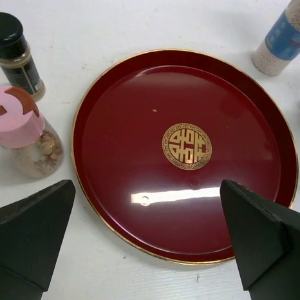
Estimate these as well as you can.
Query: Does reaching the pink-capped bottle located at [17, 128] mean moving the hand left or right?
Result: left
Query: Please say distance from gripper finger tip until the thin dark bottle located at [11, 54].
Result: about 22 cm
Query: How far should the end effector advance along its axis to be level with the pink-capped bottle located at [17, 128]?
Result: about 7 cm
